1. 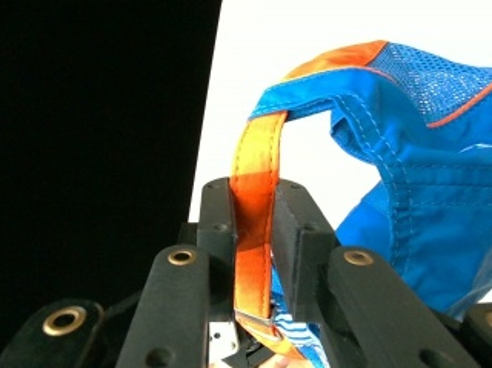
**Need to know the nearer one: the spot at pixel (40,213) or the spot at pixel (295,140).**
the spot at pixel (295,140)

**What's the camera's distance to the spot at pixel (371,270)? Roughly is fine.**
3 in

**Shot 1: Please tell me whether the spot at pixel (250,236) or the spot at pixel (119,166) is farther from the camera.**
the spot at pixel (119,166)

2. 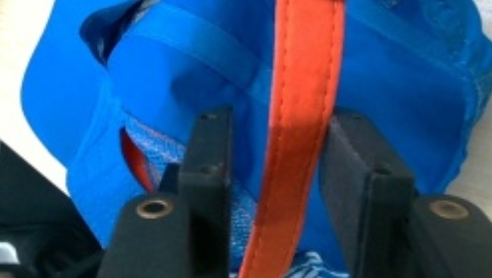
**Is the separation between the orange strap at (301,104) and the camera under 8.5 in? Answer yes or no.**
yes

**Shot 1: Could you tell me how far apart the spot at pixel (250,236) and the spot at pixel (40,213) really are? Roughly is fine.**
44 in

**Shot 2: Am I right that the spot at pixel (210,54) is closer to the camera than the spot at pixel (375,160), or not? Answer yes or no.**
no

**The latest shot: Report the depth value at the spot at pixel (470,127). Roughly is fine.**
5 in

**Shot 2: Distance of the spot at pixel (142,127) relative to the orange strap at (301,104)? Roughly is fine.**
3 in

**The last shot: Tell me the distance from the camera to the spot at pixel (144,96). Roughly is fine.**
6 in

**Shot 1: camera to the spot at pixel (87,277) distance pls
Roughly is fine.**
45 in

